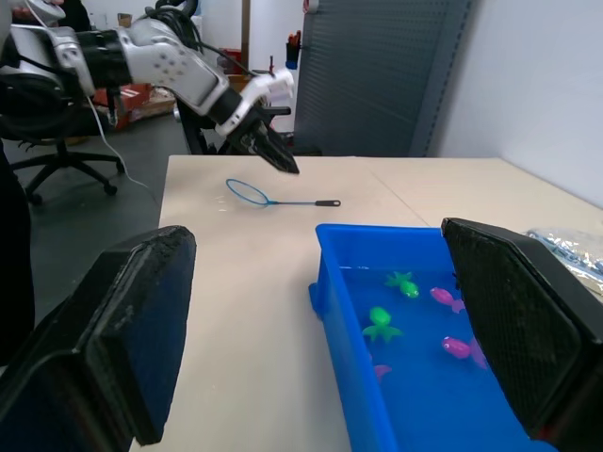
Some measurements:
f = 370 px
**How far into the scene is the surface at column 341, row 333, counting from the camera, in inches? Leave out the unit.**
10.5

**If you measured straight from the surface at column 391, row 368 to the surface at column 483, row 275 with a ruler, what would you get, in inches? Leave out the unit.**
9.5

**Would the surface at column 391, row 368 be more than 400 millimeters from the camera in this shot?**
No.

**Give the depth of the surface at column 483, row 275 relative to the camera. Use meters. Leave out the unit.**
0.080

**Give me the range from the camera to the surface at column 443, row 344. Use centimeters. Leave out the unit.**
31.5

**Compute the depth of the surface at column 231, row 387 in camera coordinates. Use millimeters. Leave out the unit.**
281

